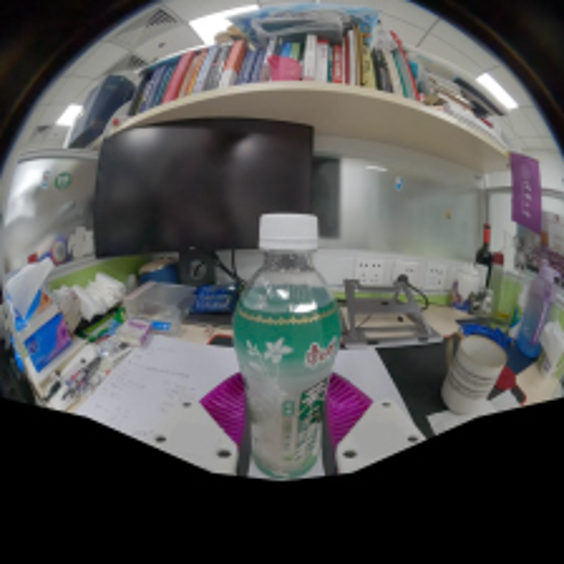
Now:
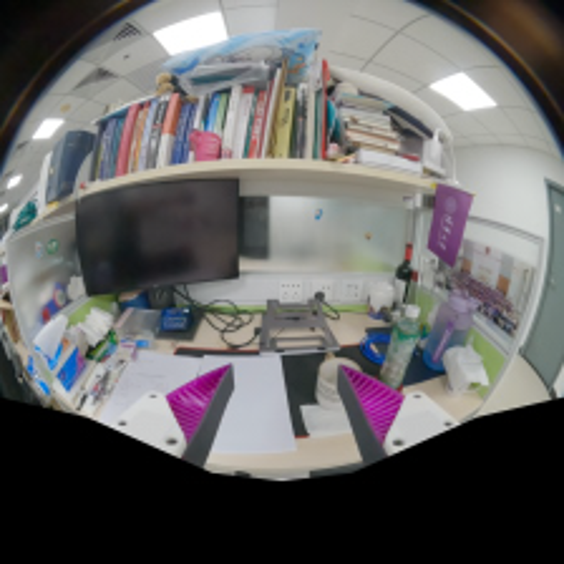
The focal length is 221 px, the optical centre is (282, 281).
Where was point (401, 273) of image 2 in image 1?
[482, 257]
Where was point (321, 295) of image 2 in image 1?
[404, 279]
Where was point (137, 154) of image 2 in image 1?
[190, 88]
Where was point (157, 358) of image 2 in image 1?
[180, 347]
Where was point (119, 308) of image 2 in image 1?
[137, 281]
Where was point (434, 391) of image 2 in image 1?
[532, 377]
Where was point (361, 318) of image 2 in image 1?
[445, 310]
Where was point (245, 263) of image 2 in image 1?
hidden
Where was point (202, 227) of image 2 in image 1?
[266, 174]
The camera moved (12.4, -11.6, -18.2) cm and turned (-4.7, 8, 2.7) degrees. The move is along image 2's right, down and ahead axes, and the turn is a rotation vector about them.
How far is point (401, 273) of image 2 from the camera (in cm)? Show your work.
In image 1: (482, 257)
Lens distortion: too large to triangulate
Depth by eye ≈ 72.1 cm
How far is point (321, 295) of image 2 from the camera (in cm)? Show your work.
In image 1: (404, 279)
Lens distortion: too large to triangulate
Depth by eye ≈ 76.6 cm
